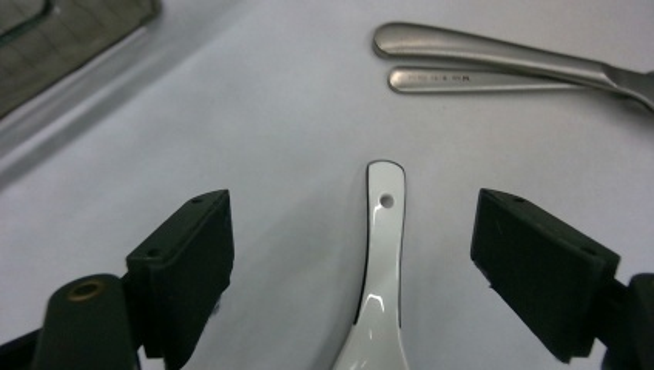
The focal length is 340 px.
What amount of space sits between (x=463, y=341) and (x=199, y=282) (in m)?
0.121

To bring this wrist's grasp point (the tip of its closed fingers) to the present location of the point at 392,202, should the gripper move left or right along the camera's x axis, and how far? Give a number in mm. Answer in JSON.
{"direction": "right", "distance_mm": 19}

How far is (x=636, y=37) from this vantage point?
177 mm

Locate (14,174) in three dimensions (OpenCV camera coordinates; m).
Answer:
(-0.127, -0.004, 0.136)

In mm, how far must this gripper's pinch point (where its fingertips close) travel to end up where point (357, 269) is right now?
43

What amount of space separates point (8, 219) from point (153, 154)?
6.0cm

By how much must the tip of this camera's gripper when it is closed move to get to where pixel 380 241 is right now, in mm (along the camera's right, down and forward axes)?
(13, 16, 29)

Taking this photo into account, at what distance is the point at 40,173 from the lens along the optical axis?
0.137m

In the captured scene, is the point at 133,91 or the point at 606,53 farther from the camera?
the point at 606,53

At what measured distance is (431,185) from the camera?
15.4 centimetres

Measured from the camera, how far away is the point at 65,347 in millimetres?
48

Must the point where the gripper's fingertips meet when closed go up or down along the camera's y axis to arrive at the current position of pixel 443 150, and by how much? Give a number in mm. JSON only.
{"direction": "up", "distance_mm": 24}

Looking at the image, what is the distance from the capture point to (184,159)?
5.67 inches

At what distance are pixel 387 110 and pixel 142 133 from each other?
0.360 feet

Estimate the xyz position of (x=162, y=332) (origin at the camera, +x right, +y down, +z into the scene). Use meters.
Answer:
(-0.032, 0.029, 0.065)

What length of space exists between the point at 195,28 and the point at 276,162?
73mm

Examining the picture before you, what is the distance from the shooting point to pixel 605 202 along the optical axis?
0.161 meters

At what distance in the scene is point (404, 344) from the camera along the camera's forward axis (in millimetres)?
142

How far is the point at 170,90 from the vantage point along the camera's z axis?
148 millimetres

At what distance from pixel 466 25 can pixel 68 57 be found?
0.181m

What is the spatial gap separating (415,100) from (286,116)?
0.062 m

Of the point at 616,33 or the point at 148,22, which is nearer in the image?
the point at 148,22

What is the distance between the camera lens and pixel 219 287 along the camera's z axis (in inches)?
3.51

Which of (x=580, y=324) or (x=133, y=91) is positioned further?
(x=133, y=91)

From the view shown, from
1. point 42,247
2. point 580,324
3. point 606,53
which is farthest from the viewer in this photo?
point 606,53

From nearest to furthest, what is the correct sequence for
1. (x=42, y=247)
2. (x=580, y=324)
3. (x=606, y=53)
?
(x=580, y=324) < (x=42, y=247) < (x=606, y=53)

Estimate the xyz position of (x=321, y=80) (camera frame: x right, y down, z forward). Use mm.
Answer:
(-2, -49, 156)
